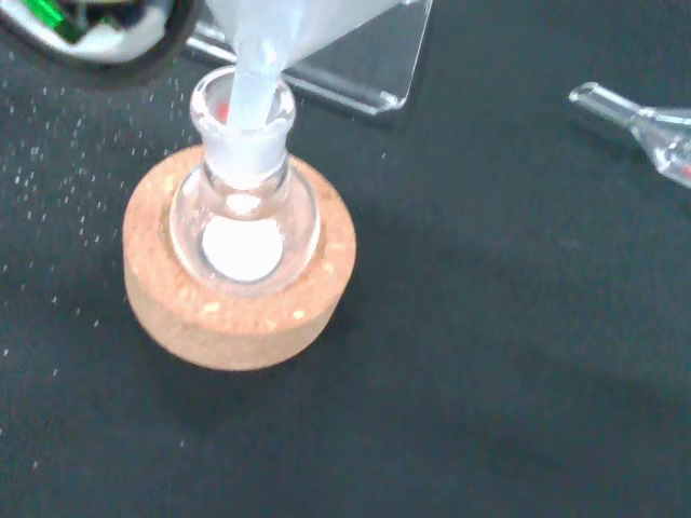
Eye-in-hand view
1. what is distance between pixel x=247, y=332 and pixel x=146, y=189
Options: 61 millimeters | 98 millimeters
61 millimeters
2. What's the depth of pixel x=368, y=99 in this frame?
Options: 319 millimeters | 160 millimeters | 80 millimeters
319 millimeters
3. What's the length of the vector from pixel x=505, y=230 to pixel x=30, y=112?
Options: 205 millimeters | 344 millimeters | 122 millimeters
205 millimeters
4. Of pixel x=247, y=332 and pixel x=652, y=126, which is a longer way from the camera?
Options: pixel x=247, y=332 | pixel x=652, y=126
pixel x=652, y=126
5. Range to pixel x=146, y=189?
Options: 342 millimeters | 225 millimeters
225 millimeters
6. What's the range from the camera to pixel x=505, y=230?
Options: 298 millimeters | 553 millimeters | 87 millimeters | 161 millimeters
298 millimeters
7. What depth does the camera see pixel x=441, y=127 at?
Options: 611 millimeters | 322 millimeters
322 millimeters
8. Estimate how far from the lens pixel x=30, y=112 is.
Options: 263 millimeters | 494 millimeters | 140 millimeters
263 millimeters
